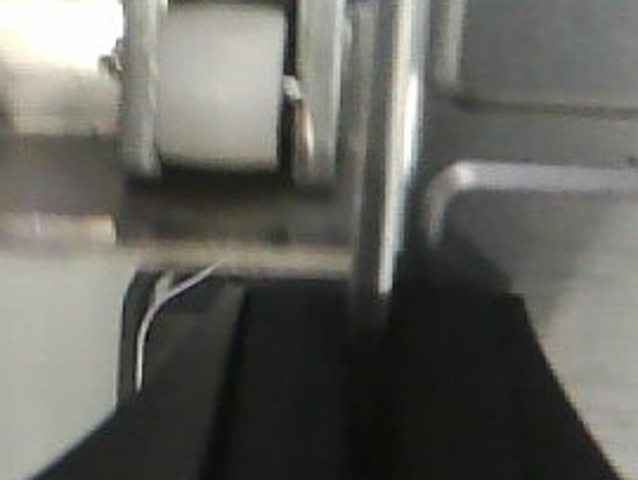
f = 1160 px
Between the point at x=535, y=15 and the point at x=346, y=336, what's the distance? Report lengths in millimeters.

38mm

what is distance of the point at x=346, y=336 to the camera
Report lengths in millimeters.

It's roughly 107mm from the lens.

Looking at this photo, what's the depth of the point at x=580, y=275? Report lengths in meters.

Around 0.12m.

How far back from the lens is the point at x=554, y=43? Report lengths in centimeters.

The camera is 12cm from the point at x=554, y=43.

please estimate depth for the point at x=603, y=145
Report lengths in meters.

0.12m.

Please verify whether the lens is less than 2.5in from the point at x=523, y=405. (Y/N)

N

